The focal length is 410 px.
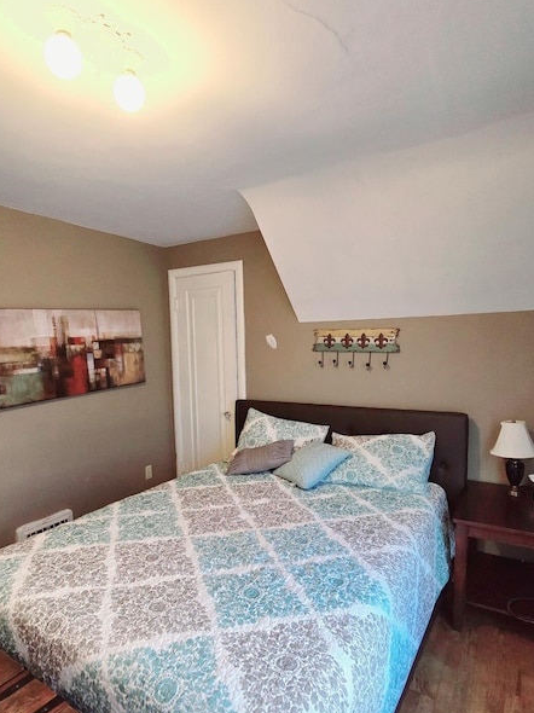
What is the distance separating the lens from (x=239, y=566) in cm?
154

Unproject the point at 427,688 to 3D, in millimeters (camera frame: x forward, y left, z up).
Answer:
(1729, -702, -1471)

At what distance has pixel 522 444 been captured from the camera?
2.30 metres

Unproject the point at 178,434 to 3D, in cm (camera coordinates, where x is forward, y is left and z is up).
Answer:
(390, 87, -78)

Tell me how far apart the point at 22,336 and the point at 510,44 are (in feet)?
9.23

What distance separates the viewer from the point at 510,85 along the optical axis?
5.28ft

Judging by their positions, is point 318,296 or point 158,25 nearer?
point 158,25

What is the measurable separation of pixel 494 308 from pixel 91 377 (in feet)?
9.23

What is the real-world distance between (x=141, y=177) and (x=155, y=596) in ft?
6.71

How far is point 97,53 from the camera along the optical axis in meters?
1.35

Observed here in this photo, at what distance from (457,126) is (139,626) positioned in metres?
2.27

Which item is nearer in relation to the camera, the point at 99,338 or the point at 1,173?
the point at 1,173

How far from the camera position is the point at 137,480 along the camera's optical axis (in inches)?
138

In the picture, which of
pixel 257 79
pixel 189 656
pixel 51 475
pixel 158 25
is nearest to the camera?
pixel 189 656

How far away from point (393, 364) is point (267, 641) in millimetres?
2123

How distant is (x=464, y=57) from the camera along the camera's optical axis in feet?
4.72

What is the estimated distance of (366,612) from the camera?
129 centimetres

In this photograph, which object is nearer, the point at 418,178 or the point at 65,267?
the point at 418,178

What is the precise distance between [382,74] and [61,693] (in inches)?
88.9

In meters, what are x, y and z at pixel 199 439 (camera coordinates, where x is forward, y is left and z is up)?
(3.78, 0.64, -0.80)

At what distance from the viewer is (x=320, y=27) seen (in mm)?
1291

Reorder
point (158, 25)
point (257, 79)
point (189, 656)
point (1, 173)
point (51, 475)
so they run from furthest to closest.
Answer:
point (51, 475) → point (1, 173) → point (257, 79) → point (158, 25) → point (189, 656)

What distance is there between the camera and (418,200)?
233 cm
